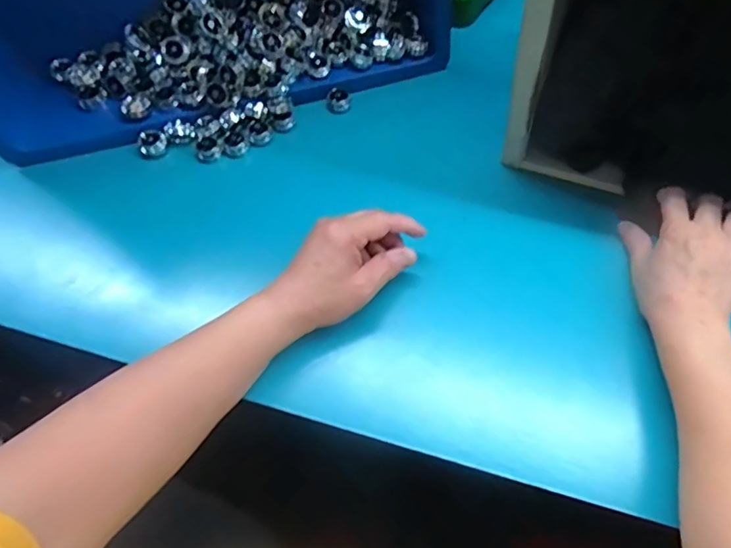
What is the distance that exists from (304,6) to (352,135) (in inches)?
5.37

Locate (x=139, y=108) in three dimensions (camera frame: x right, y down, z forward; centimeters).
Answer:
(-21.8, -16.5, 56.4)

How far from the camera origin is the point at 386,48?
56.3 centimetres

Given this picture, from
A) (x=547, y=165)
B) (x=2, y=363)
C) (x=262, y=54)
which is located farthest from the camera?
(x=2, y=363)

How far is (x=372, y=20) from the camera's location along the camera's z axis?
573 mm

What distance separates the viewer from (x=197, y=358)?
38.9cm

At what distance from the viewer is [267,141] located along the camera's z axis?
21.79 inches

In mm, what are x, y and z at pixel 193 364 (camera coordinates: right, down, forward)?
(-117, 64, 386)

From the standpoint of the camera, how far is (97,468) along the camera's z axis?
0.36 metres

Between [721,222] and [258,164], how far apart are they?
1.491 feet

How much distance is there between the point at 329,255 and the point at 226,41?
30.2 cm

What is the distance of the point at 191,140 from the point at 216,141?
0.04 m

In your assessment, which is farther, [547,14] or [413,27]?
[413,27]

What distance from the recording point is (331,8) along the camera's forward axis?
22.38 inches

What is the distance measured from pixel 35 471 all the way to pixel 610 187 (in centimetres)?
49.7

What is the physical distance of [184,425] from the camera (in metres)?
0.39

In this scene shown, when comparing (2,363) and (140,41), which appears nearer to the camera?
(140,41)

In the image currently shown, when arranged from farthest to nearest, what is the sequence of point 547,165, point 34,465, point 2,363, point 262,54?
point 2,363 > point 262,54 > point 547,165 > point 34,465

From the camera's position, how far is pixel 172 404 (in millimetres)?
382

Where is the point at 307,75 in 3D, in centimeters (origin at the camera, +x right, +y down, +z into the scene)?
(-5.5, -20.7, 56.0)

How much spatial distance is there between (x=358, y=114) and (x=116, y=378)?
0.35 metres

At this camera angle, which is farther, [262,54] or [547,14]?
[262,54]

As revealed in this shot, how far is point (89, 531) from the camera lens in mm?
366
